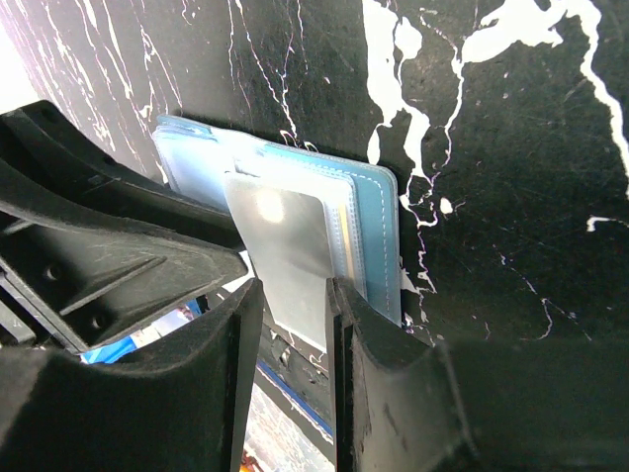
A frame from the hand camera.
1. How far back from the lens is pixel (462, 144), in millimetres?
About 94 millimetres from the camera.
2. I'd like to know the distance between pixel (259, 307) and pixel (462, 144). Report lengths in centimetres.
That's roughly 8.7 centimetres.
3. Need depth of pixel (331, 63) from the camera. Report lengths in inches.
It's about 4.4 inches away.
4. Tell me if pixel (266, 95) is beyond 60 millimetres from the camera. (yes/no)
yes
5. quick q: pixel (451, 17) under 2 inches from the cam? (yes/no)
no
